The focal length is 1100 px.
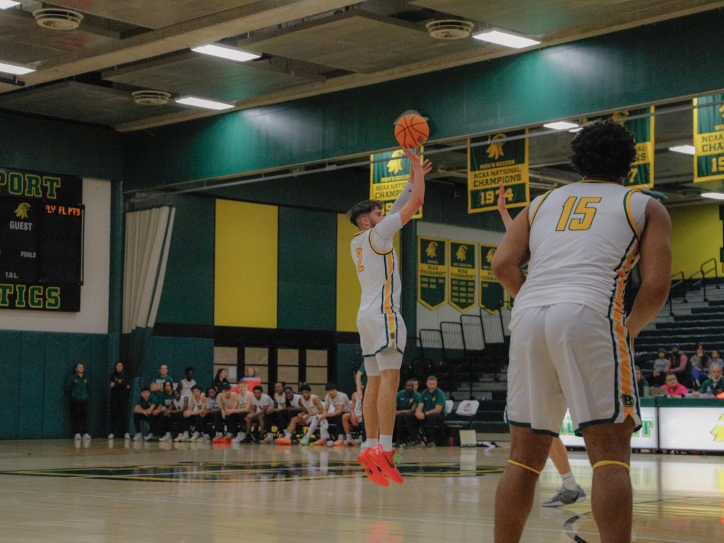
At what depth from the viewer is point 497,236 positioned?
107 feet

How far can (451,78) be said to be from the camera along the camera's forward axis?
18712 millimetres

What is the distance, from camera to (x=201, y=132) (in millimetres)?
23016

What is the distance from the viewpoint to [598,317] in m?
3.88

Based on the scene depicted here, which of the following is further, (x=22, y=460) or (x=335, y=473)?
(x=22, y=460)

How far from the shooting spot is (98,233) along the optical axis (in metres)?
24.6

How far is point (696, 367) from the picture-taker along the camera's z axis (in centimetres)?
2375

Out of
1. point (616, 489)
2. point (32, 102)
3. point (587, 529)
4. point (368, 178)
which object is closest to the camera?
point (616, 489)

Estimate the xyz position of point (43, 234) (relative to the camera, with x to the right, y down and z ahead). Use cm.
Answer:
(-672, -78, 2320)

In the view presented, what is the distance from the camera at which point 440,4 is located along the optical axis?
15.5m

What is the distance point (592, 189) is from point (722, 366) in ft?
60.8

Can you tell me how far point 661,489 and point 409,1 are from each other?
8.46 metres

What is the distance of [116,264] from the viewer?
24667 millimetres

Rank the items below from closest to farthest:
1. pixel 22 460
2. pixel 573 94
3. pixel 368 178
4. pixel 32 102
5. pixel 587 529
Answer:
pixel 587 529, pixel 22 460, pixel 573 94, pixel 32 102, pixel 368 178

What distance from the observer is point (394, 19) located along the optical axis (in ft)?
54.0

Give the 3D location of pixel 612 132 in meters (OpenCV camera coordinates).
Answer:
(0.96, -0.54, 4.22)

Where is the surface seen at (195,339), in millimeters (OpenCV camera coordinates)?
(-3924, 1603, 25800)

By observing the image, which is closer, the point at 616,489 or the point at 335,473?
the point at 616,489

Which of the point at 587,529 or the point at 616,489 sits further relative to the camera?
the point at 587,529

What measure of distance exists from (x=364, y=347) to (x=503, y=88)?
10.4m

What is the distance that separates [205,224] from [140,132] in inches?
112

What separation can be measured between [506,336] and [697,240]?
8.68 metres

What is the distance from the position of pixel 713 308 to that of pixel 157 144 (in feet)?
55.7
